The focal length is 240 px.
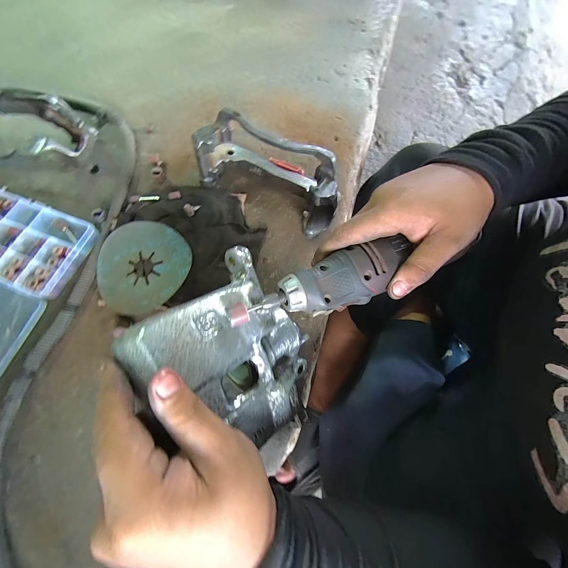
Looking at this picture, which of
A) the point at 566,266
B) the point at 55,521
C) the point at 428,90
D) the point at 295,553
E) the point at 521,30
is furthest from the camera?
the point at 521,30

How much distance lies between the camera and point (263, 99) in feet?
1.27

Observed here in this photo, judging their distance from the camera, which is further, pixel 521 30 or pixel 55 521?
pixel 521 30

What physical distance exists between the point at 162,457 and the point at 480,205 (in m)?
0.24

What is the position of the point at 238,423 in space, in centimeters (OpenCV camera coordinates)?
(-3.0, 9.2, 16.1)

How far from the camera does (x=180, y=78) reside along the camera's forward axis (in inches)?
15.63

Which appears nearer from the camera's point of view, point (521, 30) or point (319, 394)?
point (319, 394)

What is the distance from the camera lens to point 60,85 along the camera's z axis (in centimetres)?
39.5

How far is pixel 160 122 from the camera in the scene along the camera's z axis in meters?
0.37

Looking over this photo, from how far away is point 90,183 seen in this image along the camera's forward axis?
33.5cm

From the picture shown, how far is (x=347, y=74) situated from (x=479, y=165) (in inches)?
14.12

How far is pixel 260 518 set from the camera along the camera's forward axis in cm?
12.5

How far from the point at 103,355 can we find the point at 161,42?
0.52 m

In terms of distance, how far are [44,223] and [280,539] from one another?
0.40 meters

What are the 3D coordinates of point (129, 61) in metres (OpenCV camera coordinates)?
(-0.264, -0.378, 0.415)

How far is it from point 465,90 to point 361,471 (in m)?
1.03

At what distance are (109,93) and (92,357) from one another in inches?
16.37

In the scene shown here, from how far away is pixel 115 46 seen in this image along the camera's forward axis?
1.382ft

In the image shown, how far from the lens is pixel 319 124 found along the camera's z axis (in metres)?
0.37

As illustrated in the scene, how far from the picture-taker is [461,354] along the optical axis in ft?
1.47

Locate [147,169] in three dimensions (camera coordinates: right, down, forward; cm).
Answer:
(-19.2, -16.2, 34.3)

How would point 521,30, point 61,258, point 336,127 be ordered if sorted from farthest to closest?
1. point 521,30
2. point 336,127
3. point 61,258
